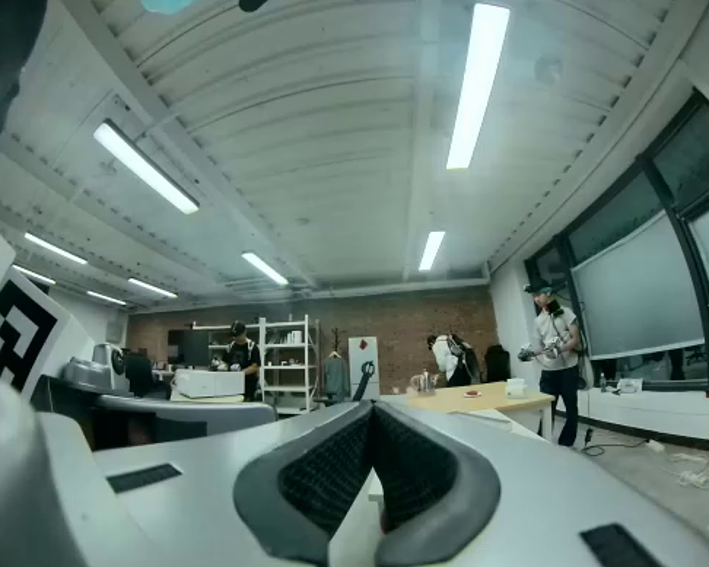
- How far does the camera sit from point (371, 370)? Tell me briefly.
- About 8.0 ft.
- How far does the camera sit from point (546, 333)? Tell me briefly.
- About 5.1 ft.
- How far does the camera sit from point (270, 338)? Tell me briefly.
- About 15.2 ft.
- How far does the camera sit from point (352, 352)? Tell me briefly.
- About 12.8 ft.
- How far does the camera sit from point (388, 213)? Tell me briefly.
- About 9.0 ft.
